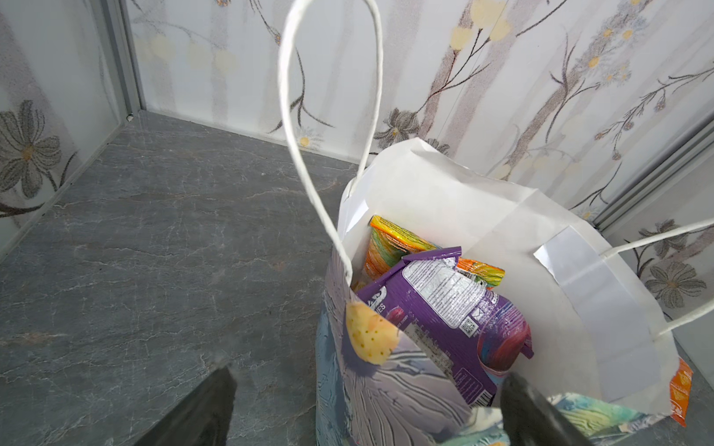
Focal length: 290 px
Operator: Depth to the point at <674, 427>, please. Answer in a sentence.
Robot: The camera is 45.5 cm from the point at <674, 427>.
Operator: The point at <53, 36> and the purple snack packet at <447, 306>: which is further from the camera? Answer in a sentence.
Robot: I think the point at <53, 36>.
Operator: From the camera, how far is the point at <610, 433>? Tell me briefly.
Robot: About 10.7 cm.
